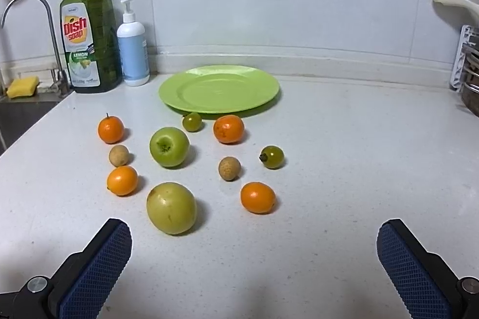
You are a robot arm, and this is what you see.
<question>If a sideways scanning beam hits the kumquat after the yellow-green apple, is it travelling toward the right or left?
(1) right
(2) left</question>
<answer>1</answer>
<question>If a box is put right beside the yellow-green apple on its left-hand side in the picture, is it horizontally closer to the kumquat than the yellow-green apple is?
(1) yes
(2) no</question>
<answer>2</answer>
